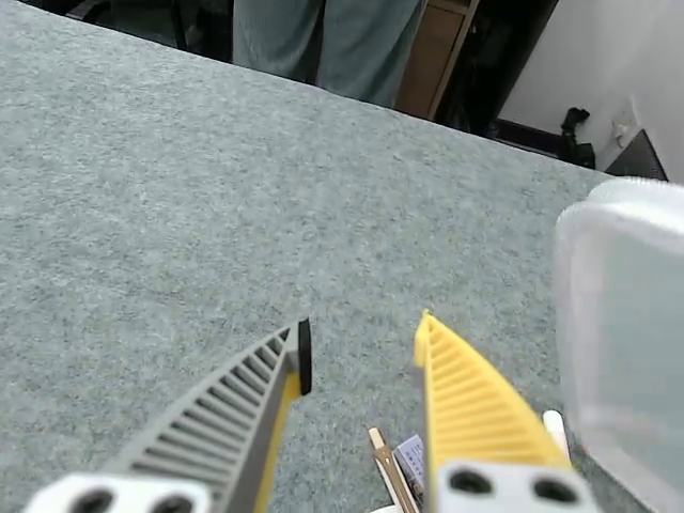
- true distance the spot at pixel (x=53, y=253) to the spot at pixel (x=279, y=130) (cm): 20.7
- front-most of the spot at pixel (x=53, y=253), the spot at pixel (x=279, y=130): spot at pixel (x=53, y=253)
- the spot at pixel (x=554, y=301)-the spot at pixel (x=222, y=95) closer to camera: spot at pixel (x=554, y=301)
